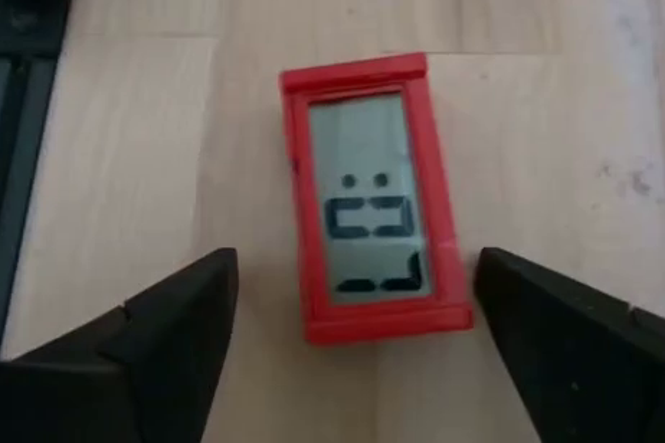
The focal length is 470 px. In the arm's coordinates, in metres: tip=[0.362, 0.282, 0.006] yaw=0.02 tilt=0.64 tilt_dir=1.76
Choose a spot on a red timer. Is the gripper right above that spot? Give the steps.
Red timer: at (372, 196)
Going straight down, the gripper lands at: (357, 266)
Gap right in the image: about 0.004 m
Gap up in the image: about 0.015 m
Image right, in the arm's axes = (cos(yaw), sin(yaw)) = (cos(0.02), sin(0.02)) = (1.000, 0.020)
Image up, in the arm's axes = (-sin(yaw), cos(yaw)) = (-0.020, 1.000)
Move = gap right * image right + gap up * image up = 0.004 * (1.000, 0.020) + 0.015 * (-0.020, 1.000) = (0.004, 0.015) m
New position = tip + move = (0.362, 0.282) + (0.004, 0.015) = (0.366, 0.297) m
Distance to move = sqrt(0.004^2 + 0.015^2) = 0.016 m
Lined up (within 0.02 m)? 0.016 < 0.02, so yes
